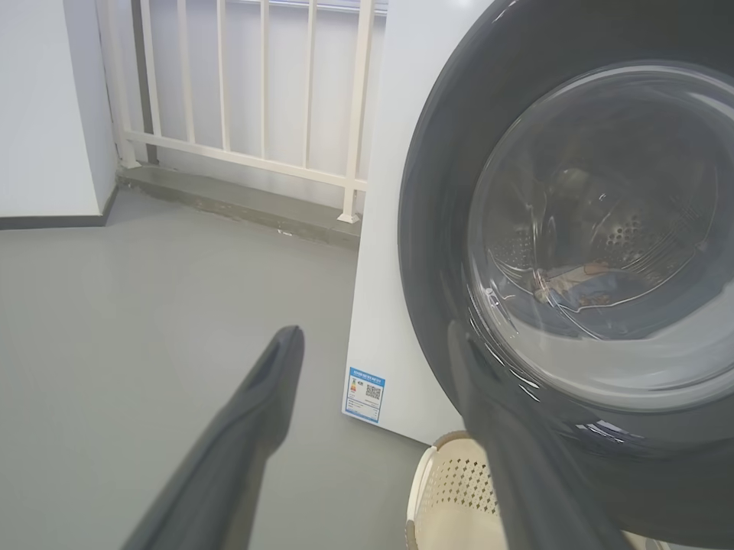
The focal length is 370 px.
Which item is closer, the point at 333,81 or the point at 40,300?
the point at 40,300

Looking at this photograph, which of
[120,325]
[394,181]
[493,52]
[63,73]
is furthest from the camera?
[63,73]

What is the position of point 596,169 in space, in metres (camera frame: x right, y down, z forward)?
(0.265, -0.121, 0.416)

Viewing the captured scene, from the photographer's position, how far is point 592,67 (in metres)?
0.356

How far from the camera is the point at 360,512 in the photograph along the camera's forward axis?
21.53 inches

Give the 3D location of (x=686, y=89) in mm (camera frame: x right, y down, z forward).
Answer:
(310, -181, 340)

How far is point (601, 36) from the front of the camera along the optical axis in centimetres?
33.5

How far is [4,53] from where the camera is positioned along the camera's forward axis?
3.485 ft

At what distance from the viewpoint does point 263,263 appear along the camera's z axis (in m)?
1.264

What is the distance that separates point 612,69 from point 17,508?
909mm

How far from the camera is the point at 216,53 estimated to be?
1376mm

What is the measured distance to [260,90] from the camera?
1382 millimetres

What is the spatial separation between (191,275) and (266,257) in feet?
0.839

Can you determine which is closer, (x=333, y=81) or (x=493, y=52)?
(x=493, y=52)

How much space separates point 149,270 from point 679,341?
1277mm

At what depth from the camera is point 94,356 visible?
31.29 inches

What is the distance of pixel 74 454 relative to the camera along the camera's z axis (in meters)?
0.584

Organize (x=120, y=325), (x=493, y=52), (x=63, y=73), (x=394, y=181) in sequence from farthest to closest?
1. (x=63, y=73)
2. (x=120, y=325)
3. (x=394, y=181)
4. (x=493, y=52)

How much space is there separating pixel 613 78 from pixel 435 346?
37.5cm

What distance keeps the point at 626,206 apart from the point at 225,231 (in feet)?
4.397

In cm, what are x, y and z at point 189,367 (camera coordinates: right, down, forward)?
(-37.6, 19.8, 80.0)

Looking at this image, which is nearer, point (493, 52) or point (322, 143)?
point (493, 52)

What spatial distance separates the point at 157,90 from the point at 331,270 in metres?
1.035
